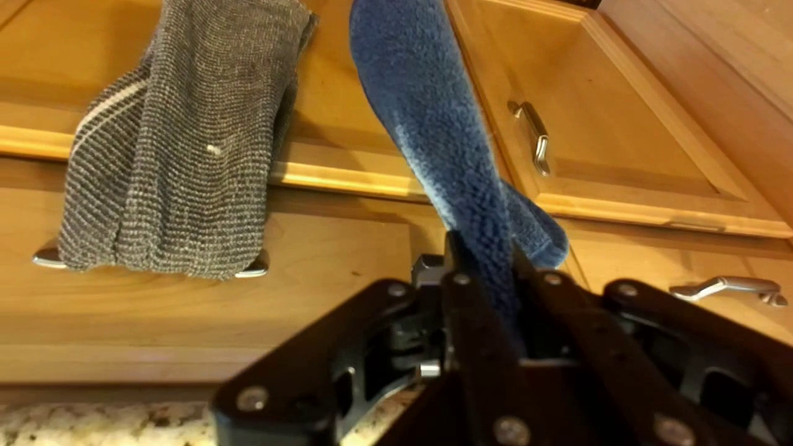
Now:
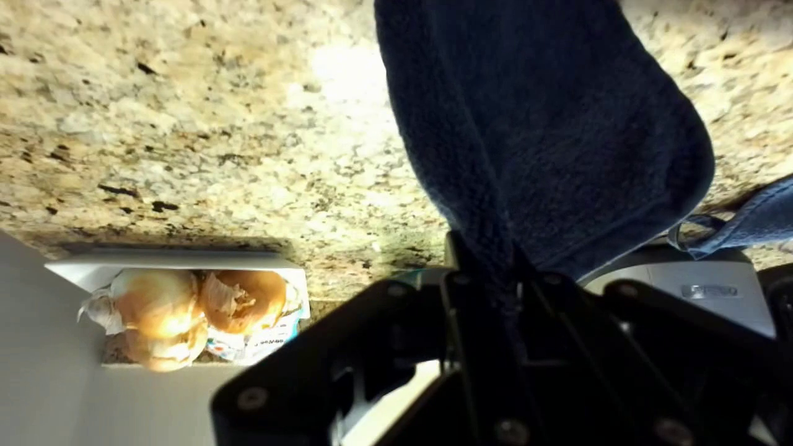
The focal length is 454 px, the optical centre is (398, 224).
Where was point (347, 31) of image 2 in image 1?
out of view
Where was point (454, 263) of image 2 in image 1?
on the gripper
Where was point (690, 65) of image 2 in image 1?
out of view
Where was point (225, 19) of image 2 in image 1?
out of view
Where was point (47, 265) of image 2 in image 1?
out of view
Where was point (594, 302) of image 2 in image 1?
on the gripper
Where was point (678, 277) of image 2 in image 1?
out of view
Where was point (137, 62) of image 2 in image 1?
out of view
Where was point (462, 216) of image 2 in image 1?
moved
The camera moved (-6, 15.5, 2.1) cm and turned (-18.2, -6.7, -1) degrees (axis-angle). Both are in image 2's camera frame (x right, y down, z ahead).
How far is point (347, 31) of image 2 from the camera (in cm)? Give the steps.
In image 1: out of view, so can't triangulate
Estimated depth: about 24.2 cm
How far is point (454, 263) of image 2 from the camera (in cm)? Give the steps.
In image 1: it moves with the camera, so can't triangulate
Estimated depth: about 13.9 cm
